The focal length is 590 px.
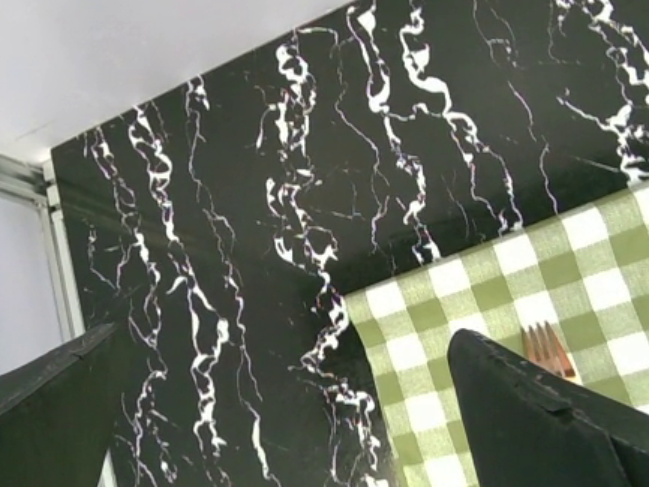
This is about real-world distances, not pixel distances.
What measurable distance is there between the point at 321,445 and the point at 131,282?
0.770 ft

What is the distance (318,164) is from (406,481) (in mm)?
269

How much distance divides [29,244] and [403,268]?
0.402m

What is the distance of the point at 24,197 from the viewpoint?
614 mm

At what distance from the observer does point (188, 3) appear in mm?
472

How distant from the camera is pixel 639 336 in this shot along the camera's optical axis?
1.359ft

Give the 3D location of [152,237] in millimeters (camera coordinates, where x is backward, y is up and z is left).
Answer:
(-548, 6, 164)

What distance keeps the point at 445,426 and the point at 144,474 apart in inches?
10.63

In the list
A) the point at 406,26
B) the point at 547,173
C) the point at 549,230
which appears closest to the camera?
the point at 549,230

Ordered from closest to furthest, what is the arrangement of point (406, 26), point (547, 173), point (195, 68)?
1. point (547, 173)
2. point (406, 26)
3. point (195, 68)

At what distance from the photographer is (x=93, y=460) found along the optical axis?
0.121 metres

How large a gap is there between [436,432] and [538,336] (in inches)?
4.09

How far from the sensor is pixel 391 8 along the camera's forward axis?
51.9cm

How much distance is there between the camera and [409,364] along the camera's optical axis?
1.493 feet

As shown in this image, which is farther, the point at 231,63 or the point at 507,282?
the point at 231,63

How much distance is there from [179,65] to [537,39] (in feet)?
1.019

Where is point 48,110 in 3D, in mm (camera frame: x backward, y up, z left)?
(-542, 126, 260)

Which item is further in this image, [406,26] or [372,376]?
[406,26]

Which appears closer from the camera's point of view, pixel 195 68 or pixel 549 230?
pixel 549 230

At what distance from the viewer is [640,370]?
1.344 ft

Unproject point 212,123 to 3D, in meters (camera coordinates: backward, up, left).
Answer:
(-0.551, 0.113, 0.106)

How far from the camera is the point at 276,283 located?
1.652 feet

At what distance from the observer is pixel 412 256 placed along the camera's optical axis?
0.474m
